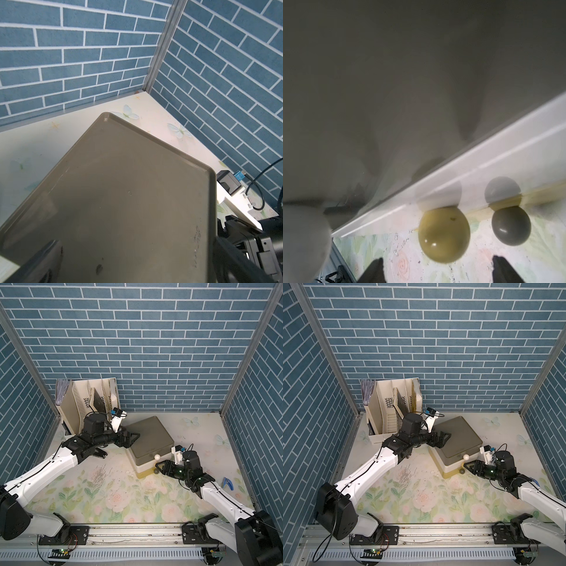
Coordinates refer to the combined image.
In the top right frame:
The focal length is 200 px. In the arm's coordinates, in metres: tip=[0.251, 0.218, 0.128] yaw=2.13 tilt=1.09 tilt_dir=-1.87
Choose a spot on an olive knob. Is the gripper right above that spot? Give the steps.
Olive knob: pixel (443, 234)
Going straight down, the gripper lands at: (459, 261)
Error right in the picture ≈ -0.003 m
Error up in the picture ≈ 0.012 m
Picture right, in the arm's axes = (cos(yaw), sin(yaw)) = (cos(2.13), sin(2.13)) = (-0.531, 0.848)
Picture up, in the arm's axes = (-sin(yaw), cos(yaw)) = (-0.848, -0.531)
Move = error right × picture right + error up × picture up = -0.003 × (-0.531, 0.848) + 0.012 × (-0.848, -0.531) = (-0.009, -0.009) m
New position = tip + move = (0.251, 0.218) + (-0.009, -0.009) = (0.242, 0.209) m
Length of the move = √((-0.009)² + (-0.009)²) = 0.013 m
Lined up (within 0.02 m)? 0.013 < 0.02, so yes
